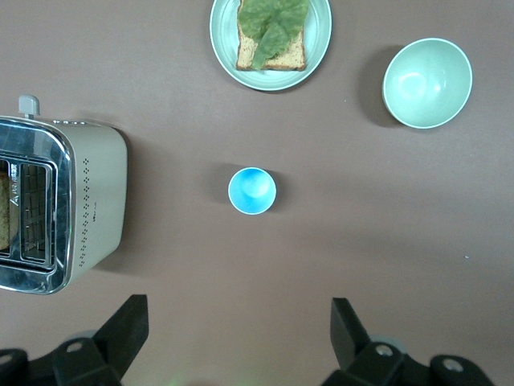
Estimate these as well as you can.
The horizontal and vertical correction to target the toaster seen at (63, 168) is 25cm to the left and 8cm up.
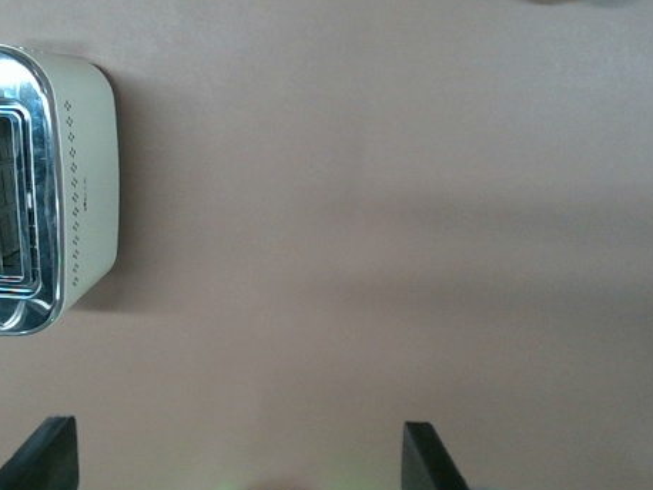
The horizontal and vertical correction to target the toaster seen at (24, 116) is 19cm to the left and 14cm up.
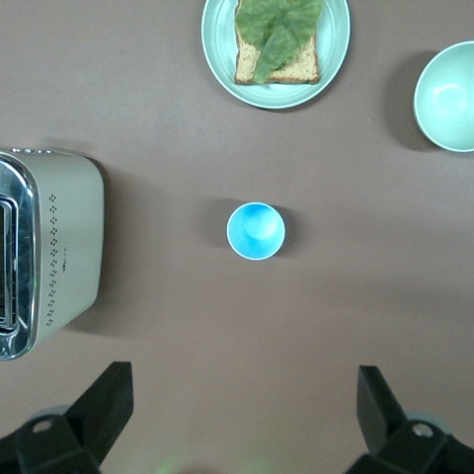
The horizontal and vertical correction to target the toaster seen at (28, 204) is 25cm to the left and 8cm up.
